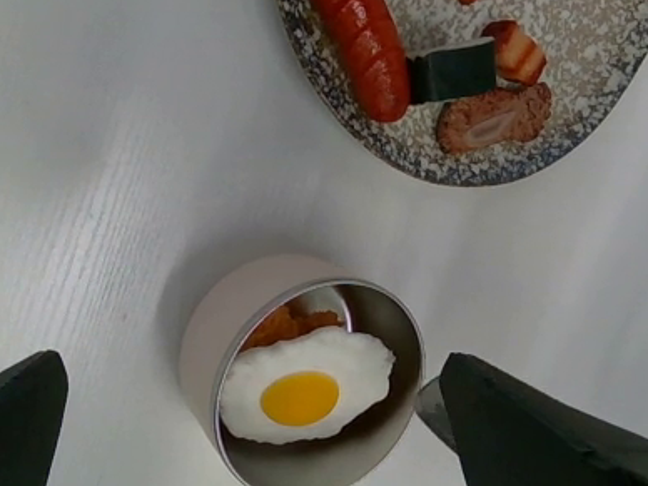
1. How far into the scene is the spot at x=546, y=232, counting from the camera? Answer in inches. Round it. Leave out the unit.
17
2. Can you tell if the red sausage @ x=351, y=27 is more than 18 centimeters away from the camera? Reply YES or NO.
YES.
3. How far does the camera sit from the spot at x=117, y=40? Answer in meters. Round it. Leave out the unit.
0.29
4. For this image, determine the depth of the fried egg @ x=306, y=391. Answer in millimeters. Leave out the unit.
319
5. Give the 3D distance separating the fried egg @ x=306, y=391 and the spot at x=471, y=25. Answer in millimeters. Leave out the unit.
216
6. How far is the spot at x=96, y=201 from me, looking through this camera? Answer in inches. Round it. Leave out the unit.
12
